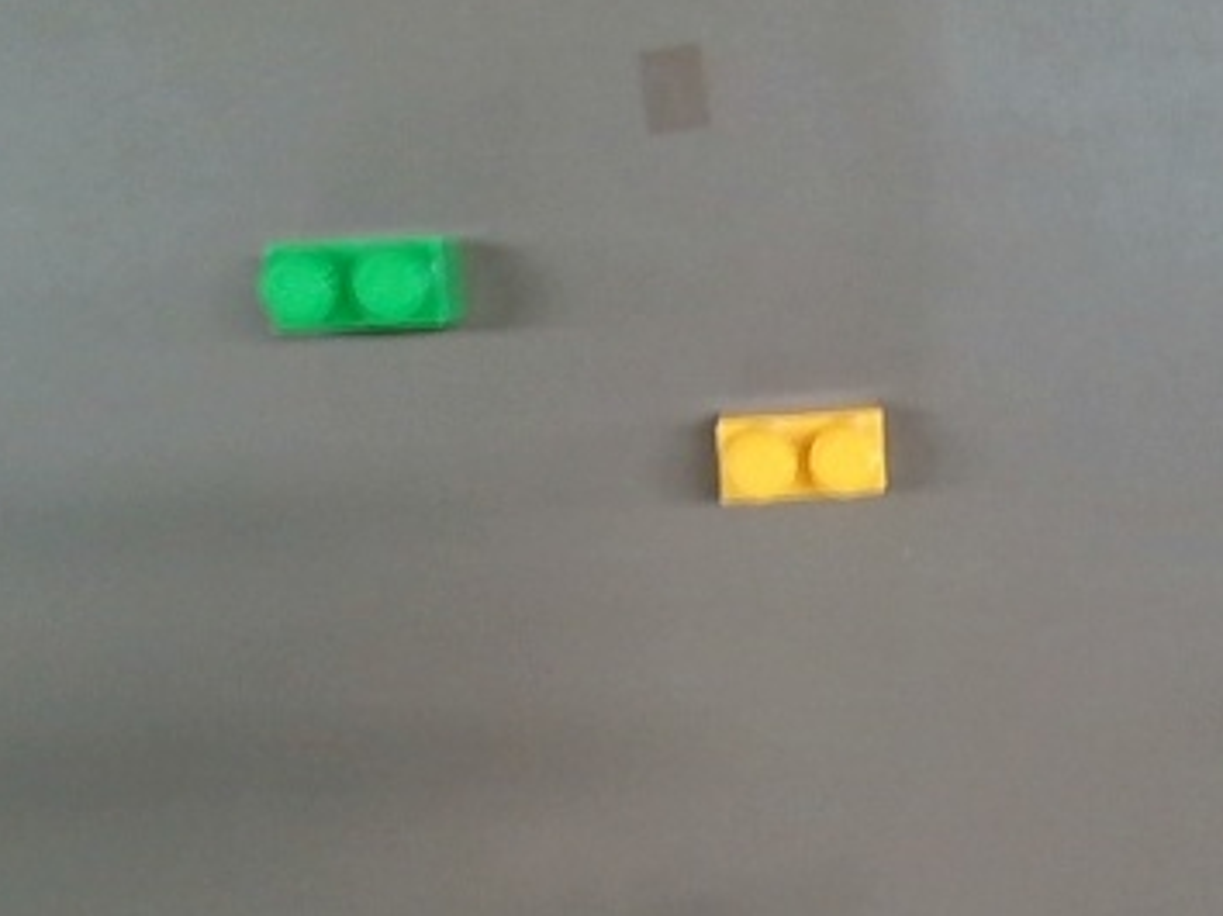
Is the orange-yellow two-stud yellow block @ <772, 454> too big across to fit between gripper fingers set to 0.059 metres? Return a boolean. false
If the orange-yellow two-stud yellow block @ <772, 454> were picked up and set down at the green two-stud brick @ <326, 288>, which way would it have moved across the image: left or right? left
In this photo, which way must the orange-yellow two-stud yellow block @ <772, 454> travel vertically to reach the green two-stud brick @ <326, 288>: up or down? up
